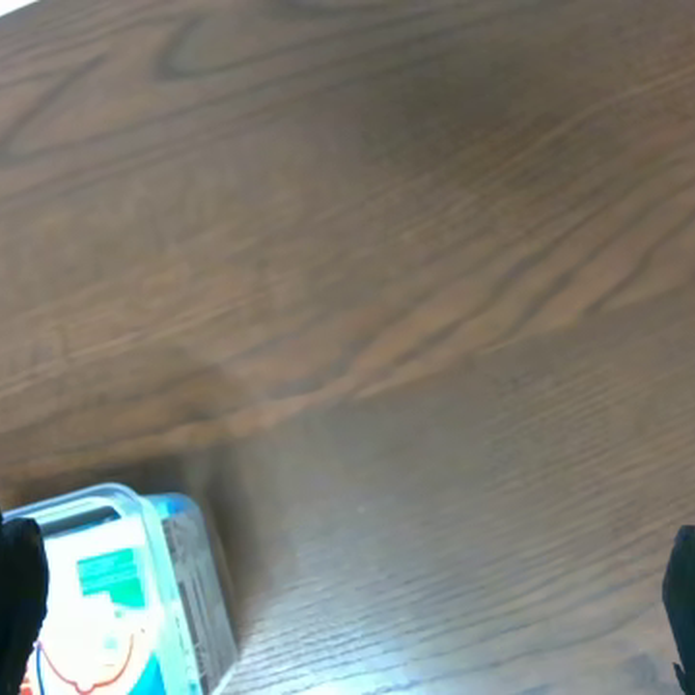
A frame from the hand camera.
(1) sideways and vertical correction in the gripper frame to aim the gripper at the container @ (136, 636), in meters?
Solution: left by 0.117 m, down by 0.205 m
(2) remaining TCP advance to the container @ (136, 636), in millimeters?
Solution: roughly 162 mm
